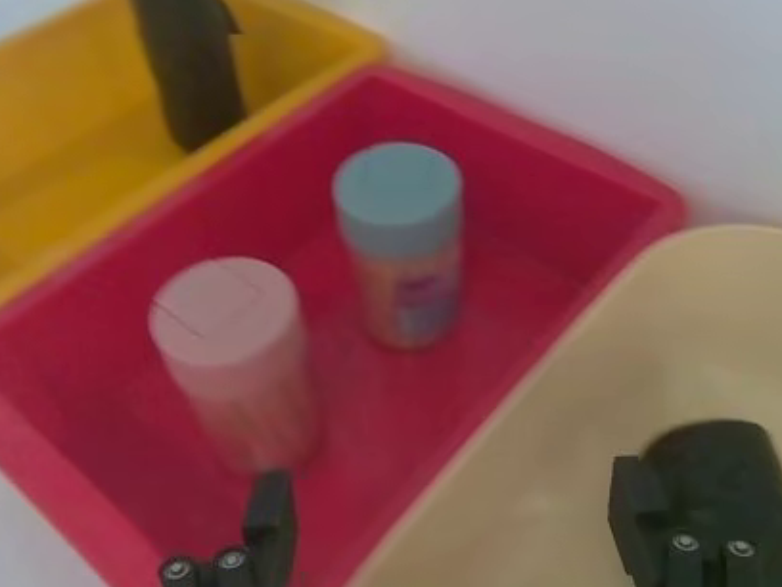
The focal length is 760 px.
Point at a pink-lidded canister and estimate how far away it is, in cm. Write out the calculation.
Location: (229, 336)
Edge pixels: (174, 380), (306, 352)
Size in pixels = √((306 − 174)² + (380 − 352)²) = 135 px
True size ≈ 4.5 cm
Distance = focal length × true size ÷ size in pixels = 760 × 4.5 ÷ 135 = 25.3 cm
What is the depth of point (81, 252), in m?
0.293
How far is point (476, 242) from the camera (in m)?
0.378
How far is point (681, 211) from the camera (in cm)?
29.8
